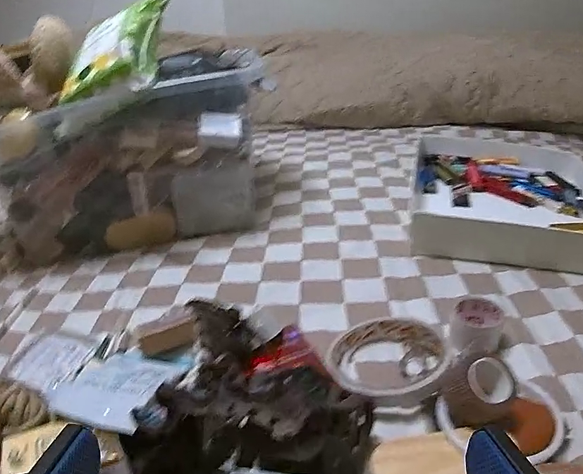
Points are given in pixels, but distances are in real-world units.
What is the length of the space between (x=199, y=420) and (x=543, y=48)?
1.092 m

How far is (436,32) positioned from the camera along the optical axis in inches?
37.15

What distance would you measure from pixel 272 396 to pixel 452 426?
0.115 m

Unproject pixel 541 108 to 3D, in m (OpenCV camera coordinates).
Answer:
(0.538, -0.300, 0.812)

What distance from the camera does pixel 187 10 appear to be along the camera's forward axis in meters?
1.127

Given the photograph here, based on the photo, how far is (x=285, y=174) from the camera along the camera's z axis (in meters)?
0.683

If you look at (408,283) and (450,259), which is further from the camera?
(450,259)

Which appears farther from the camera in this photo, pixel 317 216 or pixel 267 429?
pixel 317 216

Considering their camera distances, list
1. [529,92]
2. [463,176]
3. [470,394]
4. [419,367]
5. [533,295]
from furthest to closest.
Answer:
[529,92] → [463,176] → [533,295] → [419,367] → [470,394]

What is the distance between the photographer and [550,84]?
0.798m

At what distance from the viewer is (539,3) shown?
101.1cm

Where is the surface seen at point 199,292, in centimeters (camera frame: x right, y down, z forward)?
(-8.9, 5.3, 41.4)

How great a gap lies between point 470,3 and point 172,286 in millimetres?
1145

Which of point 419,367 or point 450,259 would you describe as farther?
point 450,259

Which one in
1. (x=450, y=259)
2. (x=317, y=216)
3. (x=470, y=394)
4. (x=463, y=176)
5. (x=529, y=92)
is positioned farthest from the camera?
(x=529, y=92)

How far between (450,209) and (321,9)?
0.838 meters

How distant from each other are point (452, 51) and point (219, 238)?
702 mm

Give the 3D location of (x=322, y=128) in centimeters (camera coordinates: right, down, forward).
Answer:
(6.7, -23.7, 92.4)

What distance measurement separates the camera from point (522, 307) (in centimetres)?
35.3

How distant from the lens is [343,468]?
198 millimetres

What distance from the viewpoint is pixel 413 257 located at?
443 mm

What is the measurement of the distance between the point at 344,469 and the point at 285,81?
88.8 cm

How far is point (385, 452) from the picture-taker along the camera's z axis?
0.677 feet
